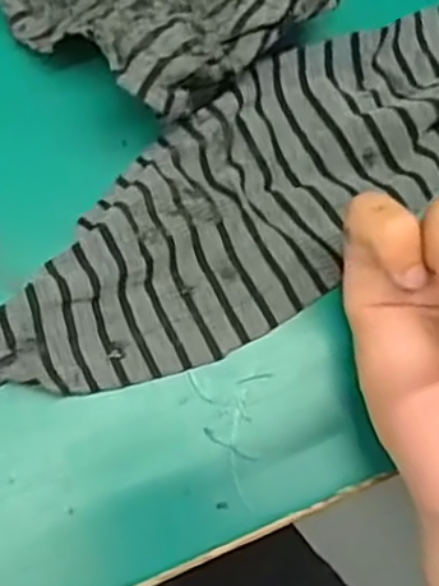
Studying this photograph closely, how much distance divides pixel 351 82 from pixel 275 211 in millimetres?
64

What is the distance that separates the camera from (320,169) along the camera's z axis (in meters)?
0.305

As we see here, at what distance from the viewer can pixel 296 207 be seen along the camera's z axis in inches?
11.72

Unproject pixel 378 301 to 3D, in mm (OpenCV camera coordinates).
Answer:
(52, 3, 269)

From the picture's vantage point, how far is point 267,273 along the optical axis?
285 mm

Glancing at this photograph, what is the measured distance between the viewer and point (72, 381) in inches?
10.48

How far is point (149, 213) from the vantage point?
277mm

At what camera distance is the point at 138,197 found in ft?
0.900

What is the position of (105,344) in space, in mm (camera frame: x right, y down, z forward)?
(-41, 18, 276)

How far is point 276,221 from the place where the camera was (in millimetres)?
295

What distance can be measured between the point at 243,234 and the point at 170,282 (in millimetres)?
32

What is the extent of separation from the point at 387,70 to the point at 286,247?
0.090 metres

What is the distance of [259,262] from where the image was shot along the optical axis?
0.284 m

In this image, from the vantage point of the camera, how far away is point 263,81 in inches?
12.06

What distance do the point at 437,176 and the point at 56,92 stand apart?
15.0 centimetres

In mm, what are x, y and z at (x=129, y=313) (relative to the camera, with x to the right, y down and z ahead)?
(-33, 7, 279)

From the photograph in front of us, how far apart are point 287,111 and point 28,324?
0.133 meters
